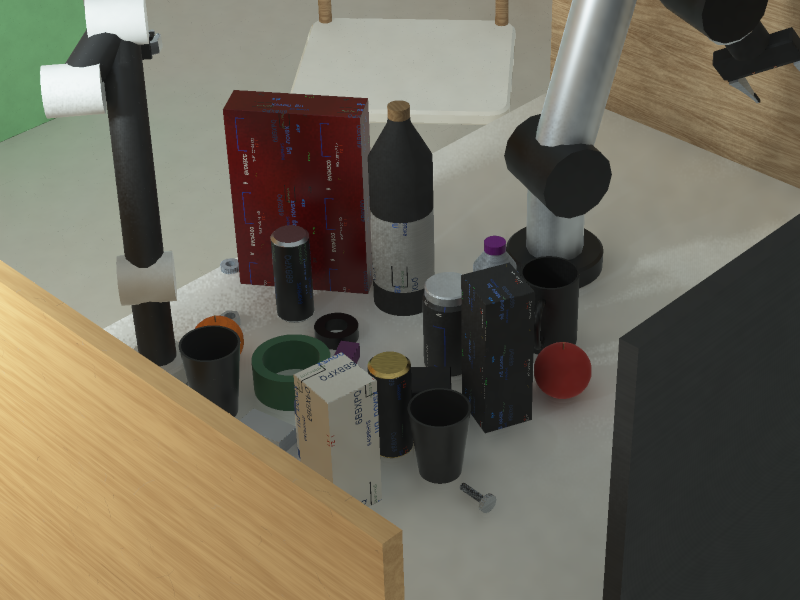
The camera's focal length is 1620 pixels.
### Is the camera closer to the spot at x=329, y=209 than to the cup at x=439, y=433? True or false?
False

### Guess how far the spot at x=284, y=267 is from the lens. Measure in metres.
2.21m

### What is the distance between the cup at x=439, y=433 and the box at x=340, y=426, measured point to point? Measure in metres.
0.14m

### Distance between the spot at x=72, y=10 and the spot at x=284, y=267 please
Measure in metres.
2.04m

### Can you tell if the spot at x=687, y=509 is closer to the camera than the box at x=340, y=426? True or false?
True

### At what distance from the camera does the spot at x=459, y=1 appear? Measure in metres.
4.63m

